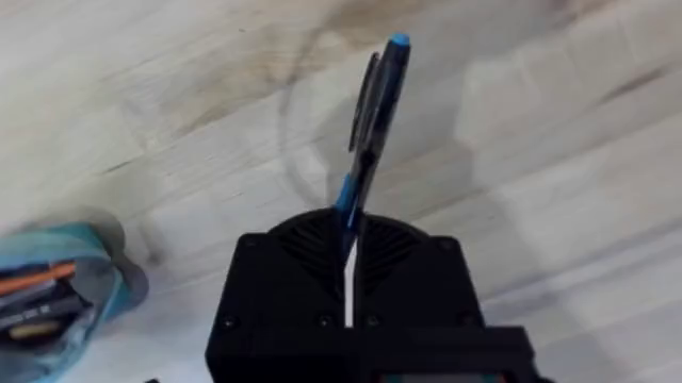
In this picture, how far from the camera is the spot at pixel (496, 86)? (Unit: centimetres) Approximately 29.2 cm.
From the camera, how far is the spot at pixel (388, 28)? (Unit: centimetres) That's 28.6 cm.
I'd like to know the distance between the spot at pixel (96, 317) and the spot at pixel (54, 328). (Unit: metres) 0.047 m
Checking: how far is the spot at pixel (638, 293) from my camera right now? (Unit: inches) Maybe 12.8 in.
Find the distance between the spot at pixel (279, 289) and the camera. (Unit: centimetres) 14.1 cm or so.
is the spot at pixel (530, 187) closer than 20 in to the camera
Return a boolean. true
